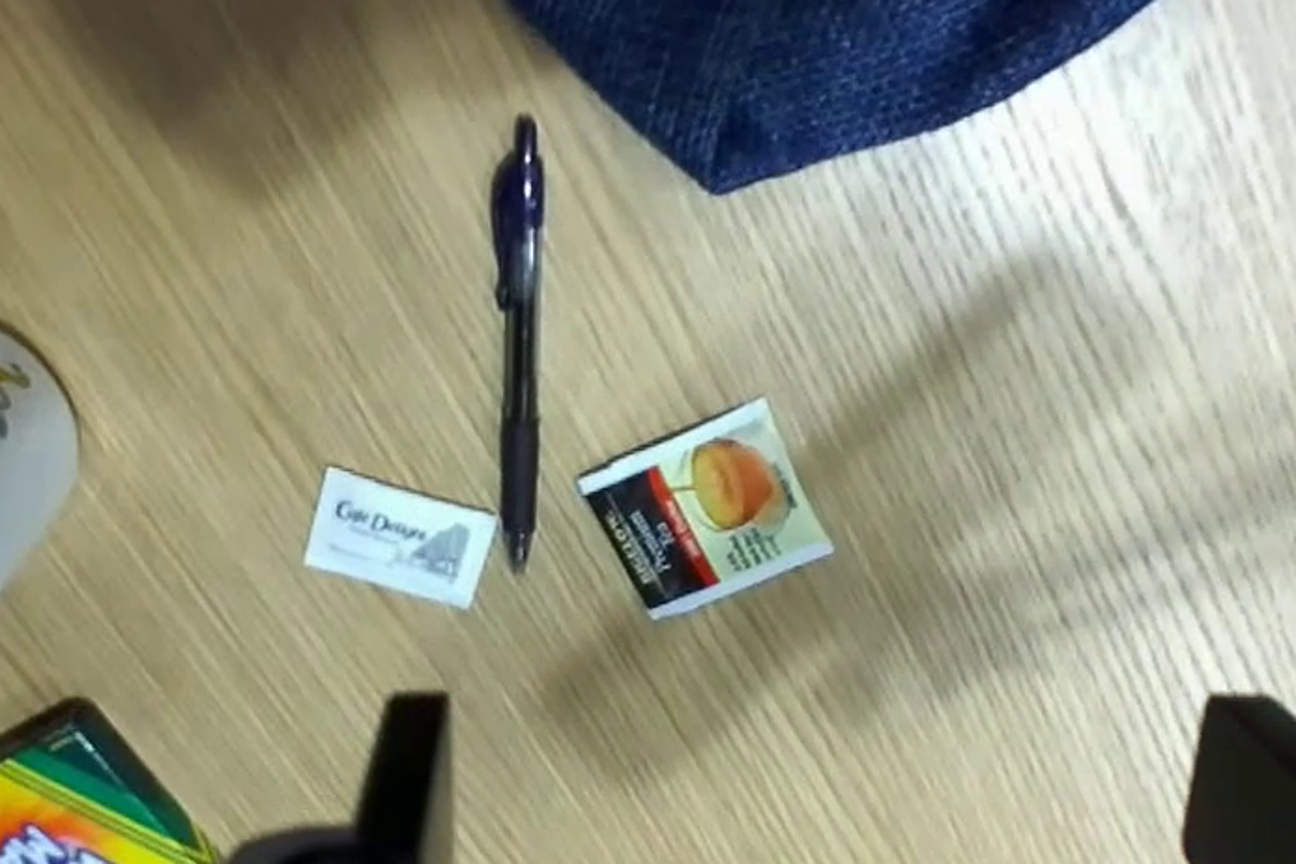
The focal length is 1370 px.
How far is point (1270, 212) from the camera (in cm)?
37.8
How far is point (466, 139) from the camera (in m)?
0.392
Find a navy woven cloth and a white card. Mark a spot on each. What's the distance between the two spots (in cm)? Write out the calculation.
Navy woven cloth: pixel (784, 36), depth ≈ 36.9 cm
White card: pixel (403, 541), depth ≈ 45.1 cm
Gap in the image plane ≈ 17.3 cm
Depth gap = 45.1 - 36.9 = 8.2 cm
Distance = sqrt(gap in the image plane^2 + depth gap^2) = sqrt(17.3^2 + 8.2^2) = 19.1 cm
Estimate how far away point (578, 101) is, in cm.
38.4
